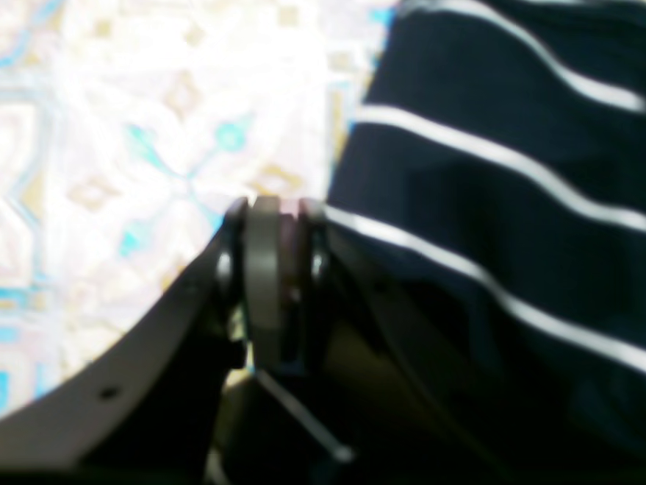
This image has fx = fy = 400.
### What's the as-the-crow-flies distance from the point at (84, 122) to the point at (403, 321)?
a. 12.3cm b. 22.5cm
a.

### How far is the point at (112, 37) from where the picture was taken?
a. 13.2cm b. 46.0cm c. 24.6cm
a.

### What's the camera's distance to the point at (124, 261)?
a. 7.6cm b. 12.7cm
b.

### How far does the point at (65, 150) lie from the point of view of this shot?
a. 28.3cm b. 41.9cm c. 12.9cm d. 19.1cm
c.

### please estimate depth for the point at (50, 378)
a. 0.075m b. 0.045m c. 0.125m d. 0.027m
c.

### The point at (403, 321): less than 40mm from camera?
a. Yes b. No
b.

